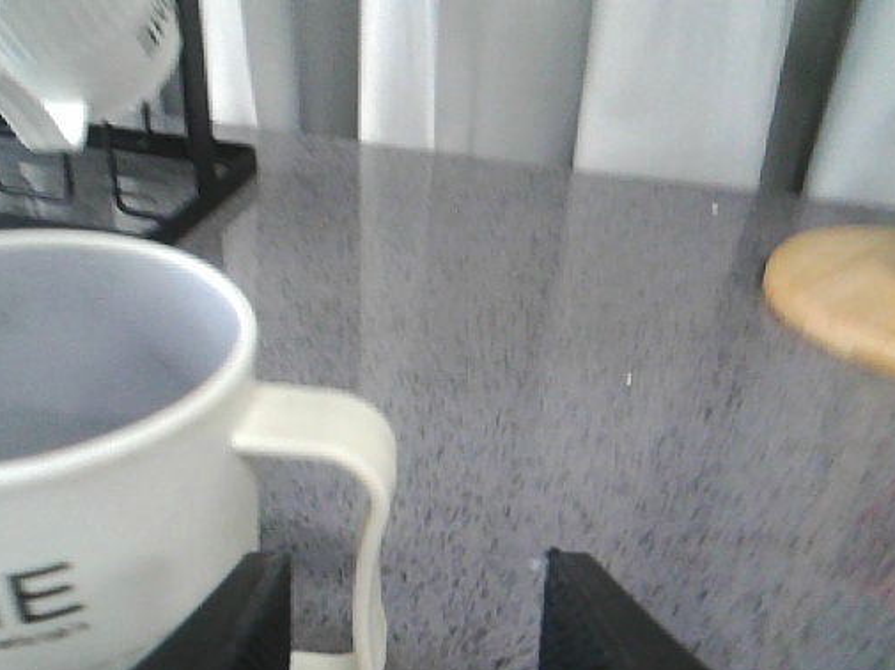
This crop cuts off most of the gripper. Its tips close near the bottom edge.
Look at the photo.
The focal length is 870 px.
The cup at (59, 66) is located 0.309 m from the end effector's fingertips.
